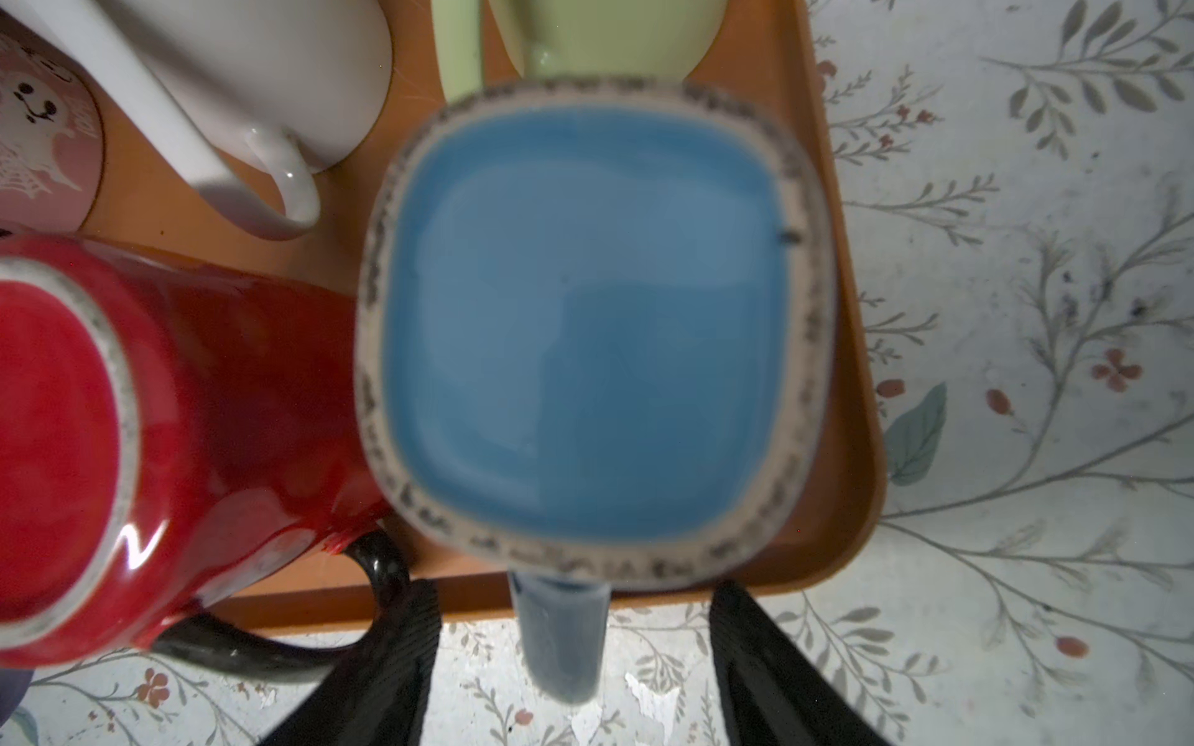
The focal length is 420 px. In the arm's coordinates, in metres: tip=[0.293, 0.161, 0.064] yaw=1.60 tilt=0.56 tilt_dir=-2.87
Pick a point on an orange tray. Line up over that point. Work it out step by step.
Orange tray: at (841, 362)
Going straight down, the gripper lands at: (604, 533)
Gap right in the image: about 0.077 m
Gap up in the image: about 0.056 m
Image right, in the arm's axes = (cos(yaw), sin(yaw)) = (cos(1.60), sin(1.60)) = (-0.029, 1.000)
Image up, in the arm's axes = (-sin(yaw), cos(yaw)) = (-1.000, -0.029)
Move = gap right * image right + gap up * image up = 0.077 * (-0.029, 1.000) + 0.056 * (-1.000, -0.029) = (-0.058, 0.075) m
Goal = tip + move = (0.293, 0.161) + (-0.058, 0.075) = (0.235, 0.236) m
Distance to move = sqrt((-0.058)^2 + 0.075^2) = 0.095 m
Lined up before the move (within 0.02 m)? 0.095 >= 0.02, so no
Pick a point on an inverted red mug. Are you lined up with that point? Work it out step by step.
Inverted red mug: at (193, 387)
Going straight down, the gripper lands at: (604, 533)
Gap right in the image: about -0.070 m
Gap up in the image: about 0.045 m
Image right, in the arm's axes = (cos(yaw), sin(yaw)) = (cos(1.60), sin(1.60)) = (-0.029, 1.000)
Image up, in the arm's axes = (-sin(yaw), cos(yaw)) = (-1.000, -0.029)
Move = gap right * image right + gap up * image up = -0.070 * (-0.029, 1.000) + 0.045 * (-1.000, -0.029) = (-0.043, -0.071) m
Goal = tip + move = (0.293, 0.161) + (-0.043, -0.071) = (0.250, 0.090) m
Distance to move = sqrt((-0.043)^2 + (-0.071)^2) = 0.083 m
Lined up (within 0.02 m)? 0.083 >= 0.02, so no
